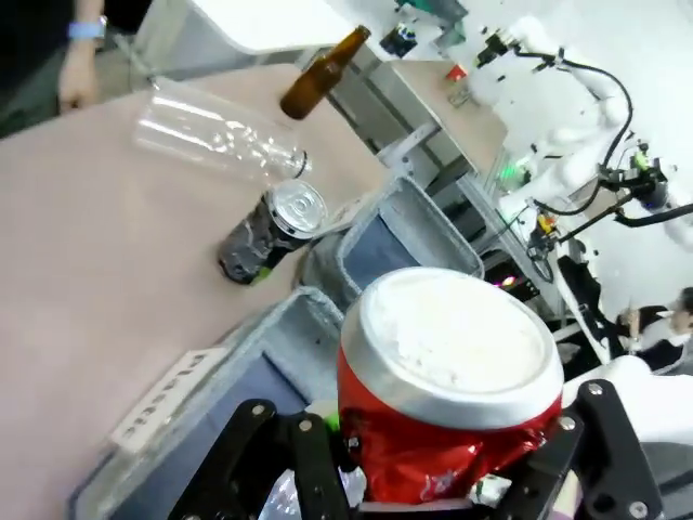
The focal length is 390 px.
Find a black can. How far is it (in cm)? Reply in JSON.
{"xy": [289, 213], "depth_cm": 32.8}
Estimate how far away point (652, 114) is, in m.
1.96
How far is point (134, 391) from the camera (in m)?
0.29
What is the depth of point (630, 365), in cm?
49.8
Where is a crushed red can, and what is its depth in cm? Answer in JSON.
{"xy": [450, 373], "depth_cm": 8.4}
